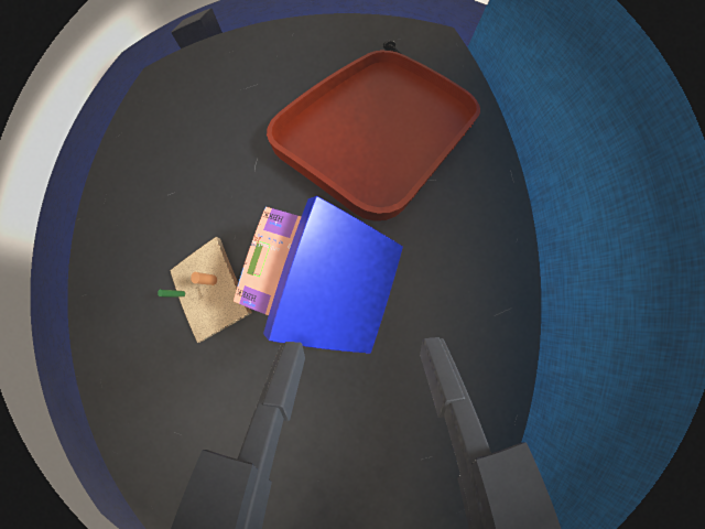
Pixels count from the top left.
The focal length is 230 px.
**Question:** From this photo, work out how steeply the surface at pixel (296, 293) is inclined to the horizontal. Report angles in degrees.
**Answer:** Roughly 38°

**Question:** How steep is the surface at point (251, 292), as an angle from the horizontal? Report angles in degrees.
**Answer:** Roughly 0°

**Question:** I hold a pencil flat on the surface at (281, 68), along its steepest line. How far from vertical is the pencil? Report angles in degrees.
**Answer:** Roughly 90°

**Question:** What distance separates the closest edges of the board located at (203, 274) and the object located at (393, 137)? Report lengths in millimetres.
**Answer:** Roughly 125 mm

